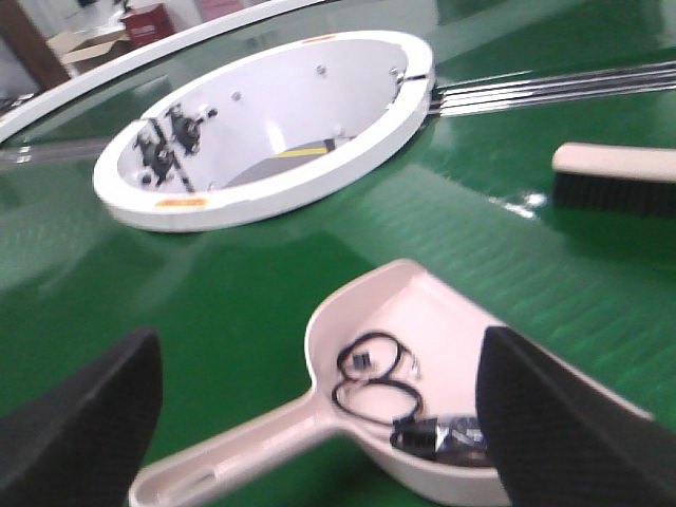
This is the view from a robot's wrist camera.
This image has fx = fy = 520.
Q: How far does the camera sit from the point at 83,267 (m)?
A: Around 0.690m.
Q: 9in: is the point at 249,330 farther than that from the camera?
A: Yes.
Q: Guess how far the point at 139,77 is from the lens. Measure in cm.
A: The camera is 146.1cm from the point at 139,77.
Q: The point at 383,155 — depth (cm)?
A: 69.0cm, roughly.
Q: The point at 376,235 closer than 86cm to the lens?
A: Yes.
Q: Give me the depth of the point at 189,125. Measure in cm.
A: That's 107.3cm.
